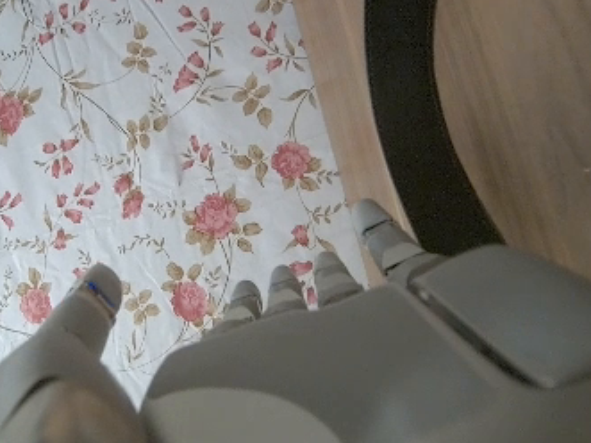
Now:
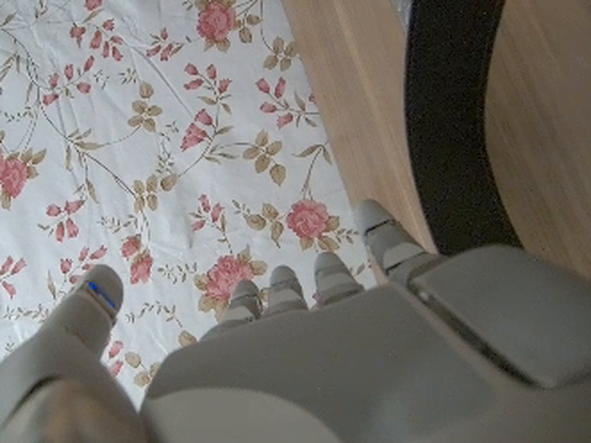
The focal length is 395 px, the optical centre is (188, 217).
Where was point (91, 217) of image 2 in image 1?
[86, 154]
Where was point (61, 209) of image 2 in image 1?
[57, 147]
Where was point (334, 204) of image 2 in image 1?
[317, 147]
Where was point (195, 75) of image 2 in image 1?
[189, 18]
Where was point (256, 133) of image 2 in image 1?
[245, 76]
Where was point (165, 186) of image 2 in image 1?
[156, 127]
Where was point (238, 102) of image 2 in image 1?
[230, 45]
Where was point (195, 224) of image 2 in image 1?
[185, 163]
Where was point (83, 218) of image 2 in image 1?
[77, 156]
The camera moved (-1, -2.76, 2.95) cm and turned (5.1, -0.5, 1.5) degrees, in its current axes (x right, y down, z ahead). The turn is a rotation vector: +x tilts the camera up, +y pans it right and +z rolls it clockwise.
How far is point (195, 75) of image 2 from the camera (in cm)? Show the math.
Match in image 1: (189, 18)
Lens distortion: small, but non-square pixels can throw off triangulation
Depth: about 55.2 cm
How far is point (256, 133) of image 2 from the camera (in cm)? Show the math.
Match in image 1: (245, 76)
Lens distortion: small, but non-square pixels can throw off triangulation
Depth: about 52.0 cm
